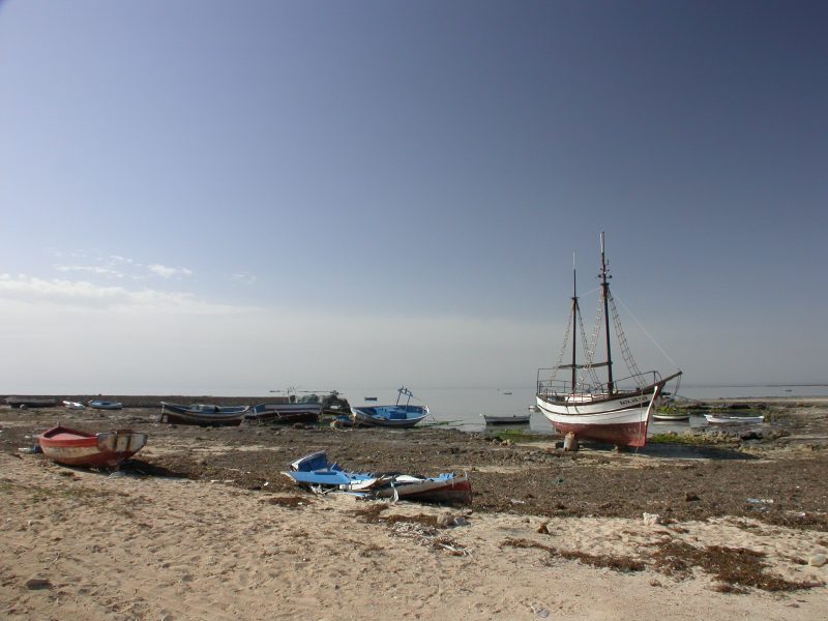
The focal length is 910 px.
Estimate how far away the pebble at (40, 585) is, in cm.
782.7
